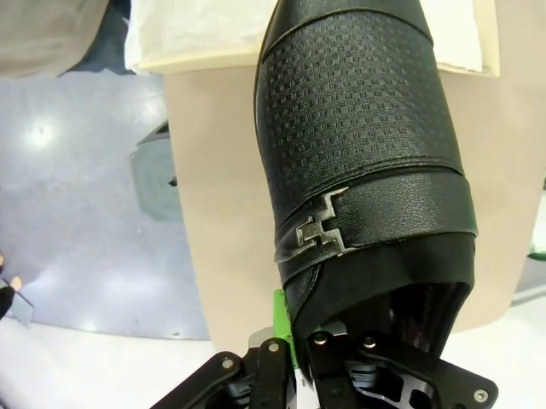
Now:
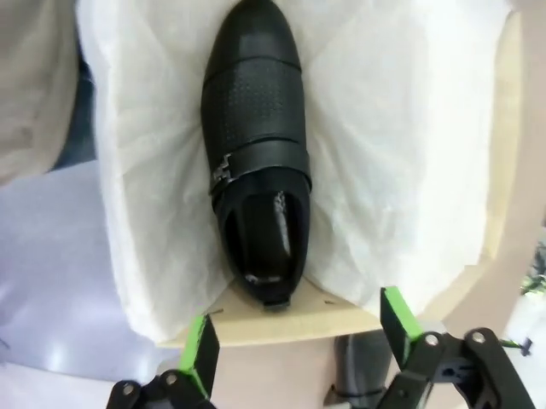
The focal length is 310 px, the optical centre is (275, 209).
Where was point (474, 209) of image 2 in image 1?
[458, 11]
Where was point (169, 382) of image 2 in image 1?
on the gripper
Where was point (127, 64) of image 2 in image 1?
out of view
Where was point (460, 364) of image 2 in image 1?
on the gripper
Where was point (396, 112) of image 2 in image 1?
out of view
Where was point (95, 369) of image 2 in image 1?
[121, 322]
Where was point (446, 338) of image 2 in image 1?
on the gripper
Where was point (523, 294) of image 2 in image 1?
out of view
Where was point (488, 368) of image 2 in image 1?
on the gripper
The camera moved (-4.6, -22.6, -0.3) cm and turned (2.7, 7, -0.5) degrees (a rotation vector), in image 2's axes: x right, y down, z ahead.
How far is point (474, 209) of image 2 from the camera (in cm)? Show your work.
In image 1: (458, 11)
Lens distortion: too large to triangulate
Estimated depth ≈ 31.3 cm
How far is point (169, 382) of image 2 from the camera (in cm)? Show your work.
In image 1: it moves with the camera, so can't triangulate
Estimated depth ≈ 8.7 cm
